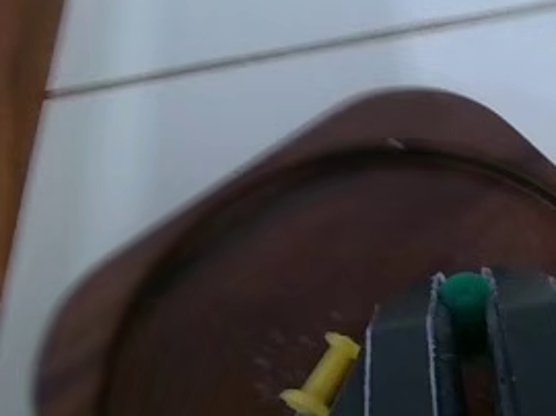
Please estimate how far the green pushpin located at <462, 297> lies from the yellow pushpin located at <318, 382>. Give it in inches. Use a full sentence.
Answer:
Measured in 3D, the distance from the green pushpin located at <462, 297> to the yellow pushpin located at <318, 382> is 1.5 inches.
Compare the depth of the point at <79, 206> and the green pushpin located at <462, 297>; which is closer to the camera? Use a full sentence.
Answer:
Measured from the camera, the closer of the point at <79, 206> and the green pushpin located at <462, 297> is the green pushpin located at <462, 297>.
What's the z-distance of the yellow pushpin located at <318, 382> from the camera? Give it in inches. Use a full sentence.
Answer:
The z-distance from the camera to the yellow pushpin located at <318, 382> is 5.0 inches.
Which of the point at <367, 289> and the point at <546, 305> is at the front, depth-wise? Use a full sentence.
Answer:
Of the point at <546, 305> and the point at <367, 289>, the one nearer the lens is the point at <546, 305>.
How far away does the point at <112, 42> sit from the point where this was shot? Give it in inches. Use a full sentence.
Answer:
Relative to the camera, the point at <112, 42> sits at a depth of 7.2 inches.
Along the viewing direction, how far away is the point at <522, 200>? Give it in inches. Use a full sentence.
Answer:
The point at <522, 200> is at a depth of 5.5 inches.
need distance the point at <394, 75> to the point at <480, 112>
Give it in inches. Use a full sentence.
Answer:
The distance of the point at <394, 75> from the point at <480, 112> is about 0.9 inches.
